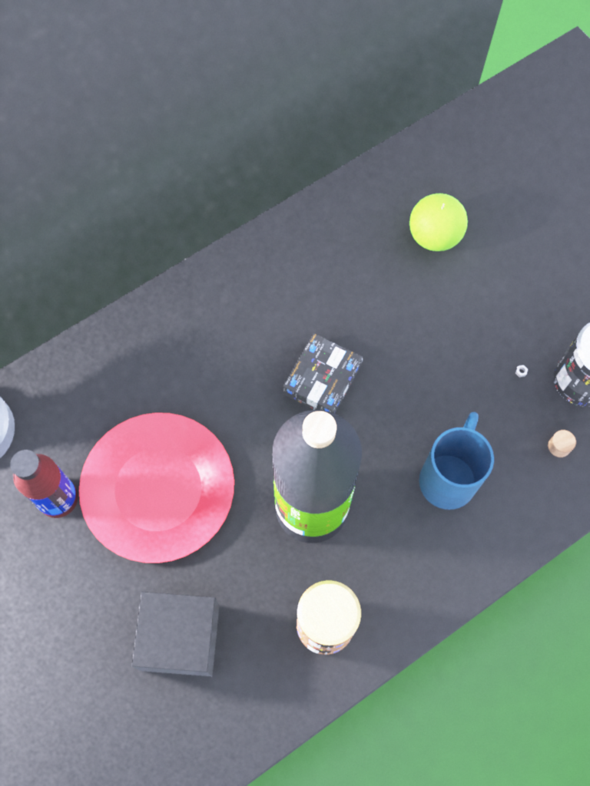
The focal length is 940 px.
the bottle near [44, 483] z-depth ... 1025 mm
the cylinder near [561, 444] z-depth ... 1147 mm
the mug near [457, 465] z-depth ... 1155 mm
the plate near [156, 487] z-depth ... 1143 mm
